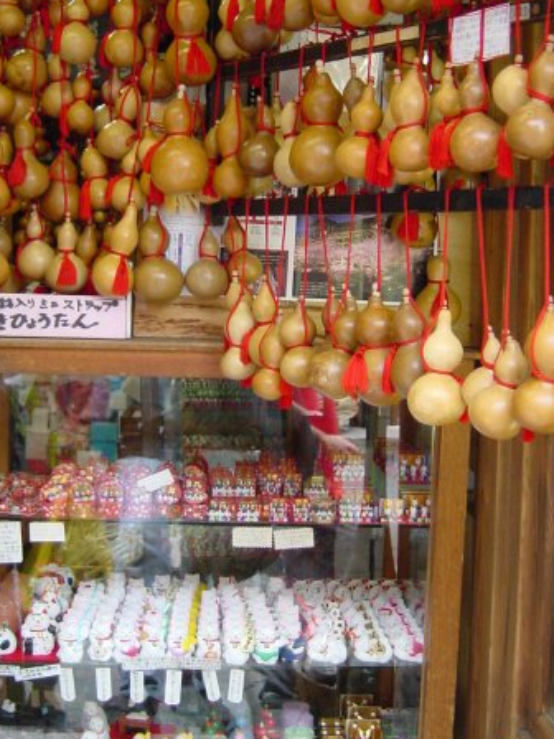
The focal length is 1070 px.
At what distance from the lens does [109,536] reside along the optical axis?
8.60ft

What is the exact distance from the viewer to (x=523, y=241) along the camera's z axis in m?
2.05

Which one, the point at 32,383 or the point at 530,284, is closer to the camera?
the point at 530,284

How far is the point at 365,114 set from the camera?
170cm

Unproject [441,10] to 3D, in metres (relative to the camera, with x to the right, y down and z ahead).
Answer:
(0.26, -0.57, 1.69)

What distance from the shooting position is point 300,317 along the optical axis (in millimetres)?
1908

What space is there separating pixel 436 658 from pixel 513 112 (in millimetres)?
1326

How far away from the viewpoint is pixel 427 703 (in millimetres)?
2338

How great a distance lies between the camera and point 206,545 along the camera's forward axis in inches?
103

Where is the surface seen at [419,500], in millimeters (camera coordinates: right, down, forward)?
(323, 297, 2427)

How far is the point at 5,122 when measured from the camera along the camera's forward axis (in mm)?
2444

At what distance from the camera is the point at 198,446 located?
2.59 m

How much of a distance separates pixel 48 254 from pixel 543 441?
112 cm

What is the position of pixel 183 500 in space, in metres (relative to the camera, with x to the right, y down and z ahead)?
(-0.22, 0.31, 2.56)

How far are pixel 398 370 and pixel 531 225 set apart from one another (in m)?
0.54

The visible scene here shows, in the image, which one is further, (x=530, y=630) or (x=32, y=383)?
(x=32, y=383)

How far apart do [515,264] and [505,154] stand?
621 mm

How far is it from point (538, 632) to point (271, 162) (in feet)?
3.42

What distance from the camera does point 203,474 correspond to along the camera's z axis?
2.57 metres

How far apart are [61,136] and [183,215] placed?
14.1 inches
